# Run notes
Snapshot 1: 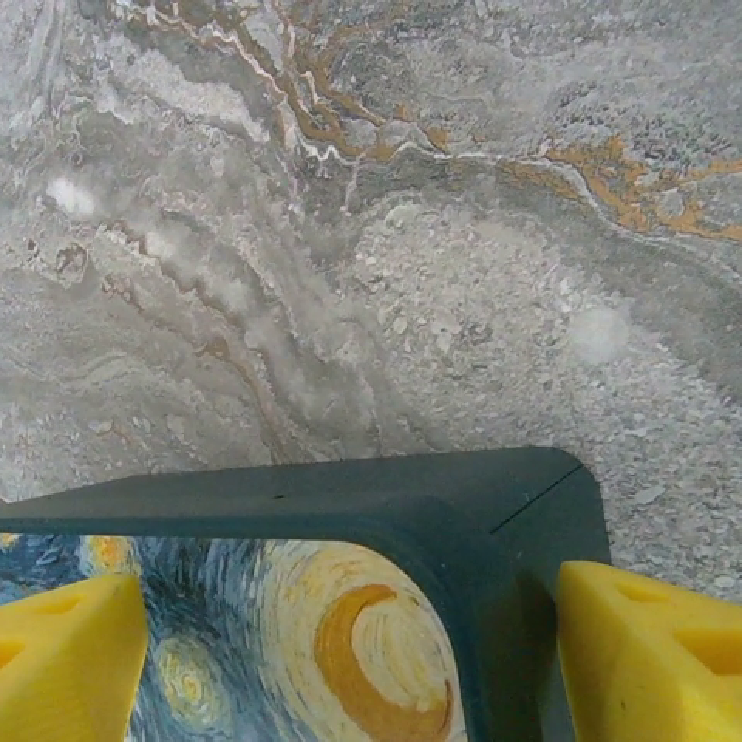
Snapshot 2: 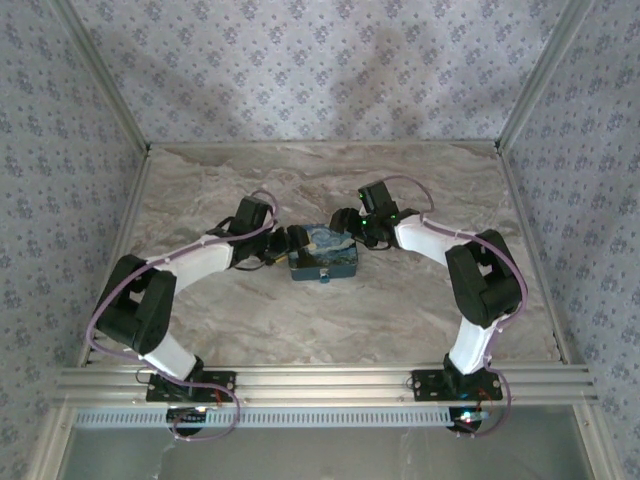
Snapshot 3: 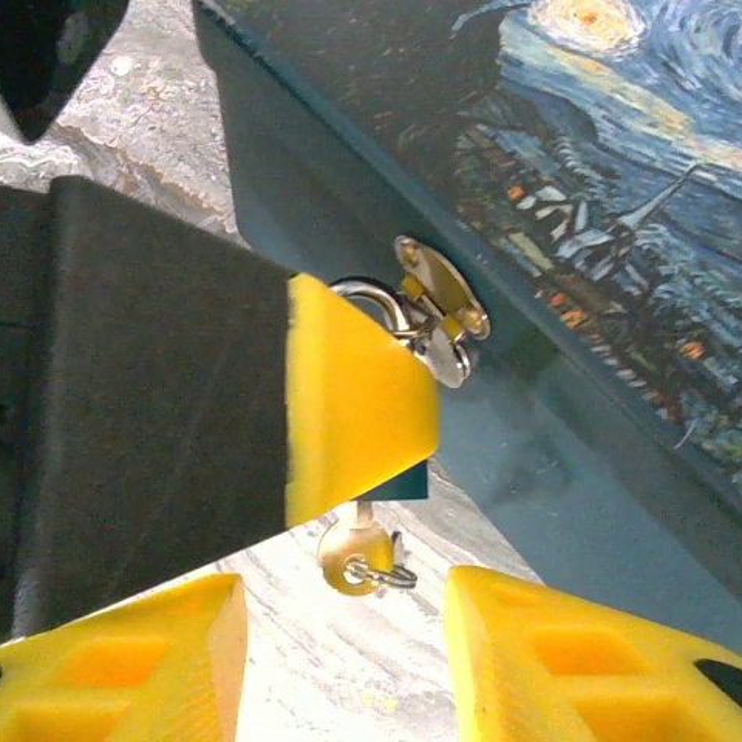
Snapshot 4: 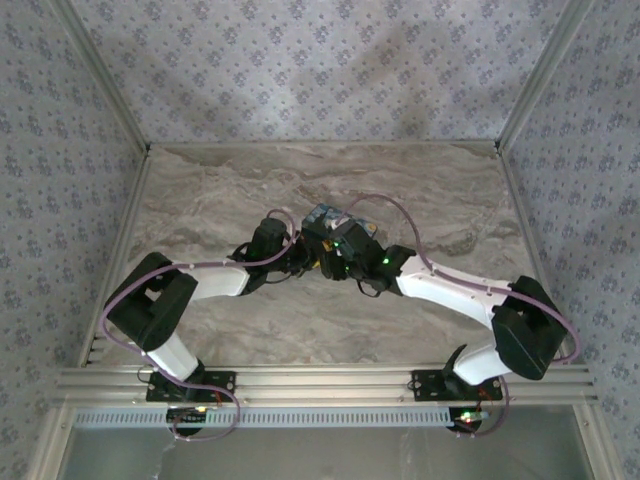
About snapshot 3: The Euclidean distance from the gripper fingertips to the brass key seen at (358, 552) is 1.7 centimetres.
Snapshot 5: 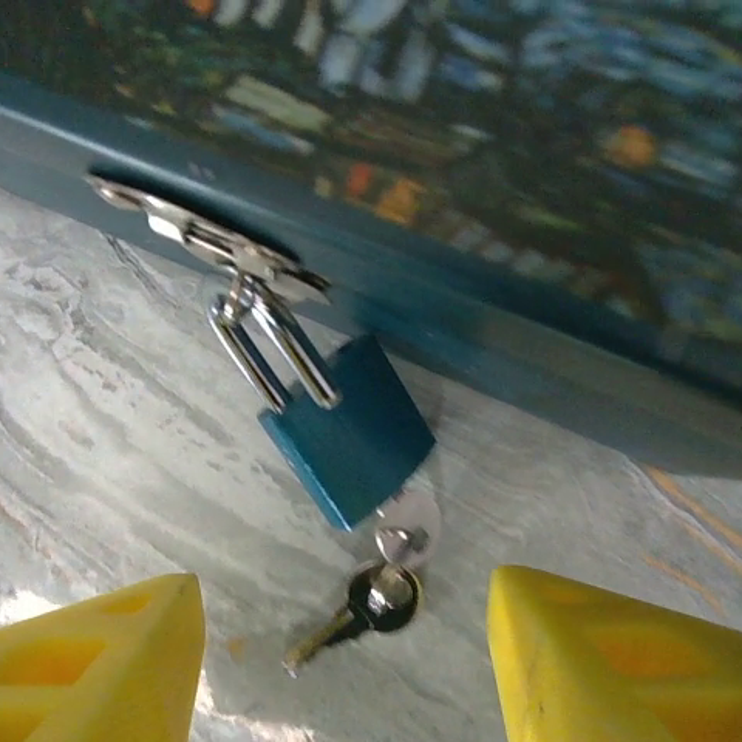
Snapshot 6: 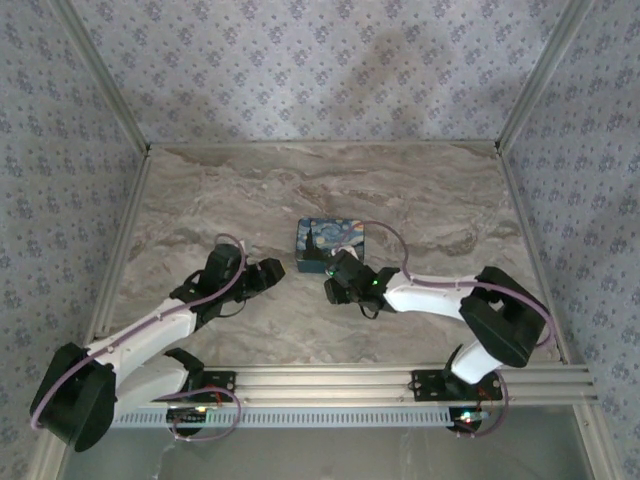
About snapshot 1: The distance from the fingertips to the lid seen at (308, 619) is 1.4 centimetres.
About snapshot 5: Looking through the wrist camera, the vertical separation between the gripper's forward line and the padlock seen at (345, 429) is 2.0 centimetres up.
